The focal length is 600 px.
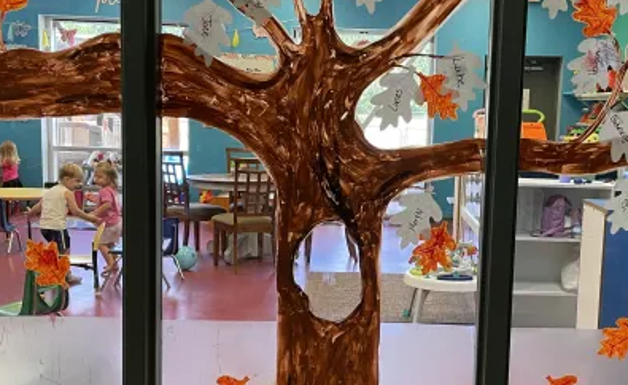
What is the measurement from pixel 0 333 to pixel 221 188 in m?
0.69

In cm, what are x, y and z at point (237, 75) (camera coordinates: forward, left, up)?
(155, 19, 30)

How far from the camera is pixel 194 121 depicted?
63.4 inches

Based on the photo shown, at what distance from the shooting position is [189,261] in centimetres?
187

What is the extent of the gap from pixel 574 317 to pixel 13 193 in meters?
1.62

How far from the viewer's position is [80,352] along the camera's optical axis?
5.73 feet

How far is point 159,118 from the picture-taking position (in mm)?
1552

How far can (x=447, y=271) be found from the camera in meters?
1.60

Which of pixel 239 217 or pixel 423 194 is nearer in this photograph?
pixel 423 194

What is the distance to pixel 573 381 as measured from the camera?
1589 millimetres

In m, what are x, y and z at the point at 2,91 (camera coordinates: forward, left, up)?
(1.63, 0.78, 0.26)

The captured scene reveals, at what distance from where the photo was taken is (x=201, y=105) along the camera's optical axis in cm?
157

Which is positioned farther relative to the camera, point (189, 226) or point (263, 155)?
point (189, 226)

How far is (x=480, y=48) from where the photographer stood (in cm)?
142

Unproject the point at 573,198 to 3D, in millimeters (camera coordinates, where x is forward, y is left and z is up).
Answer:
(2876, -1309, -29)

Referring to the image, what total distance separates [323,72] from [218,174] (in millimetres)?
688

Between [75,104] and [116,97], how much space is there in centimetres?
12

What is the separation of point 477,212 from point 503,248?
136 millimetres

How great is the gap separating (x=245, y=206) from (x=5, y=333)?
2.34 feet

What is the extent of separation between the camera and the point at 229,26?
1.51 metres

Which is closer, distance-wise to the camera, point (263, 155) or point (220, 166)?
point (263, 155)
